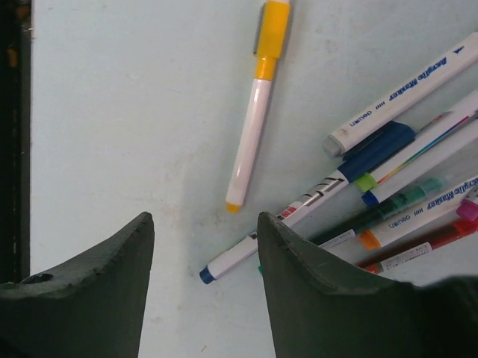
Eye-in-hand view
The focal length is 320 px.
After rotating the frame by 180°, which direction from the green cap located at 364,183, left or right, would you look to find the yellow-capped pen located at 265,61?
A) right
B) left
Answer: A
To slide the yellow-capped pen located at 265,61 toward the green cap located at 364,183, which way do I push it, left or right, from the camera's view?
A) left
B) right
Answer: B
